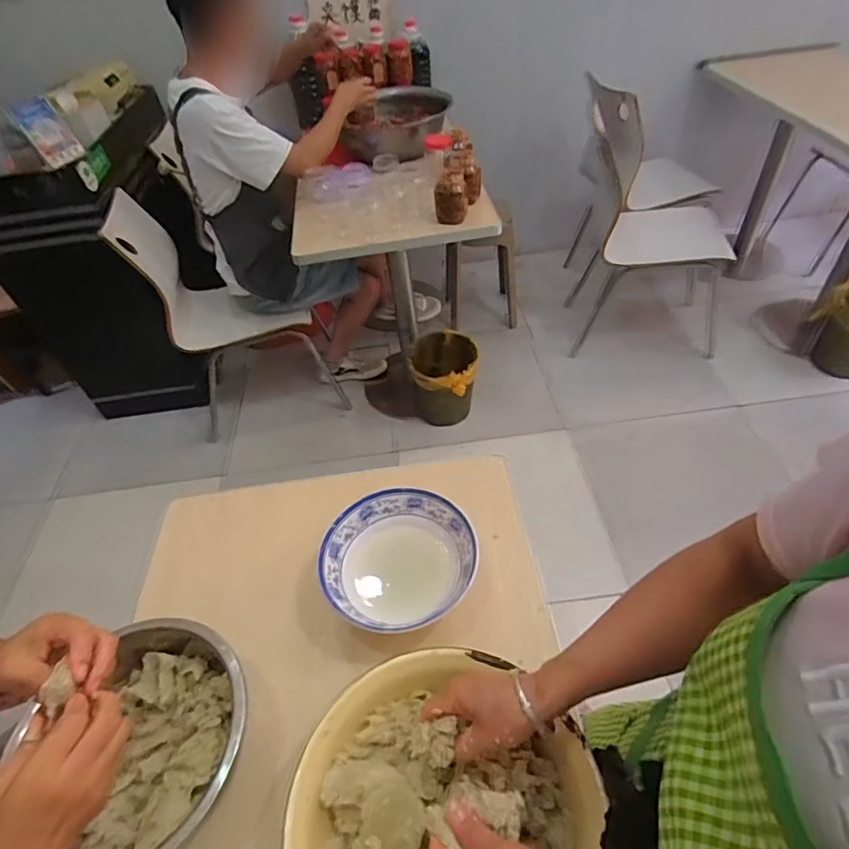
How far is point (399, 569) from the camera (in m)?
0.654
